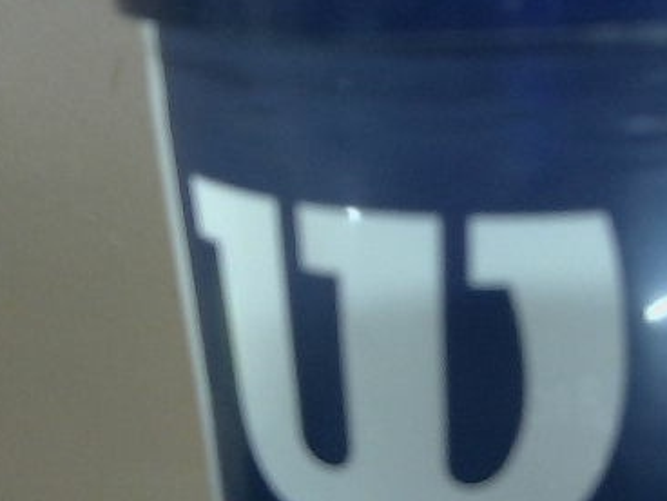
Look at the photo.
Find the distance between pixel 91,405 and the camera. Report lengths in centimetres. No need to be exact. 25 cm
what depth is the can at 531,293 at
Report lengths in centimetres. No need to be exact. 22 cm
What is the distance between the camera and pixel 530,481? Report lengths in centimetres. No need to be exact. 21 cm
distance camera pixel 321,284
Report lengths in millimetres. 216 mm
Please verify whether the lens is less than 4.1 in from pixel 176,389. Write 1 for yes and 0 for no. 0
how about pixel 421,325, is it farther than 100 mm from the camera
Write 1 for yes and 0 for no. 1
